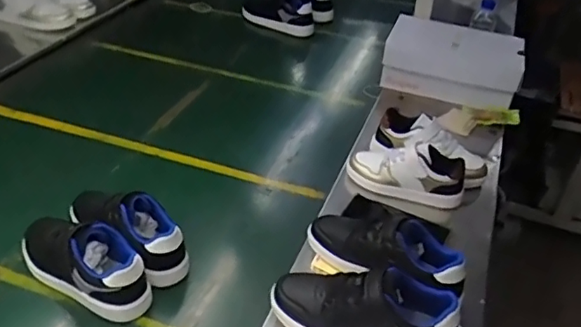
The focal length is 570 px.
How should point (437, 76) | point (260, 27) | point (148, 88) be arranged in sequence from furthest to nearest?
point (260, 27), point (148, 88), point (437, 76)

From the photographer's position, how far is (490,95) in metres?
1.189

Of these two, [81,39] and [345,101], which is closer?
[345,101]

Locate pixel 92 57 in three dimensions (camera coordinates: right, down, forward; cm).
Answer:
(-49.9, -26.8, 142.7)

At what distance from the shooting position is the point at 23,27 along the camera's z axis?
4.617ft

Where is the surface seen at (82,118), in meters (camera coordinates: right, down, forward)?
(-0.546, -0.119, 1.483)

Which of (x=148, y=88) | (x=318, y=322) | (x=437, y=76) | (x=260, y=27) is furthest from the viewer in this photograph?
(x=260, y=27)

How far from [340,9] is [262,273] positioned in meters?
0.931

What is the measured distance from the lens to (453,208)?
0.911 meters

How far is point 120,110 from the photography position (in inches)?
57.79

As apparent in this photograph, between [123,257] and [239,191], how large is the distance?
25.55 inches

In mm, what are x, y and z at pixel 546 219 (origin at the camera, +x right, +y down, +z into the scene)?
(854, 186, 1882)

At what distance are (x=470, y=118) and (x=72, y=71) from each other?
0.985m

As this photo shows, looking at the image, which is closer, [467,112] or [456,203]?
[456,203]

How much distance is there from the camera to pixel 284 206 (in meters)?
1.399

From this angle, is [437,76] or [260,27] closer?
[437,76]

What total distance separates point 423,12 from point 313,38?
29.9cm

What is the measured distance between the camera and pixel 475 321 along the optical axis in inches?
30.58

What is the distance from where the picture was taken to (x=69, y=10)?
1.408 metres

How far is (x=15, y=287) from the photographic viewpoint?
0.775m

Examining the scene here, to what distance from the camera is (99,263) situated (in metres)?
0.771

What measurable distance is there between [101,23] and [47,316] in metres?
0.877

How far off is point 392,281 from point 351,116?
22.57 inches
